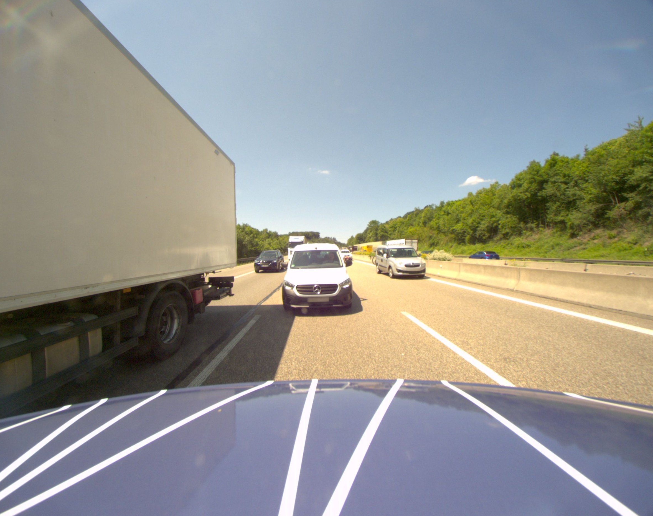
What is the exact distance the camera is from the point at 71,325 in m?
2.95

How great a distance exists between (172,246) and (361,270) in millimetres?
17553

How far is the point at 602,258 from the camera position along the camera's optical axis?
91.4ft

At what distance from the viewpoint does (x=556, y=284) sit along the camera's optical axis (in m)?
7.40

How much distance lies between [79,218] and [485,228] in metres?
60.6

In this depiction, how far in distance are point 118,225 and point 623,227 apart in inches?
1893

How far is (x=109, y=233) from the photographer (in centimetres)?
257

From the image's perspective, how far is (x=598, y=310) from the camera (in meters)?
6.20

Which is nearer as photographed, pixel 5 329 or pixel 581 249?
pixel 5 329

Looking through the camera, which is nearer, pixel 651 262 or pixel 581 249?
pixel 651 262

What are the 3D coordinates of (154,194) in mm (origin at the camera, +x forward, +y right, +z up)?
(3323, -2373, 869)

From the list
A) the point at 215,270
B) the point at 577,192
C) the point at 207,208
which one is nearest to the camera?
the point at 207,208

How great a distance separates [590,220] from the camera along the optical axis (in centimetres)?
3514

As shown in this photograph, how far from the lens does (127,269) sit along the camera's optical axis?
9.21ft

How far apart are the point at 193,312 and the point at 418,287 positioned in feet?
29.7

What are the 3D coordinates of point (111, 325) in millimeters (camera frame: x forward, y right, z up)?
(2902, -2580, -801)

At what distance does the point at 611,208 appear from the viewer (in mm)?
32382

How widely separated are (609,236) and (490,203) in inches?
998

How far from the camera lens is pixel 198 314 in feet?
16.8

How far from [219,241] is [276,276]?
11.4 metres

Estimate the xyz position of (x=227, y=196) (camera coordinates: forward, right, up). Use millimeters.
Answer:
(6023, -2451, 1508)

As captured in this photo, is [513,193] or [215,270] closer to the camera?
[215,270]

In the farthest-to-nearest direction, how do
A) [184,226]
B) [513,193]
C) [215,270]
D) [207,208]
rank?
[513,193] > [215,270] > [207,208] > [184,226]
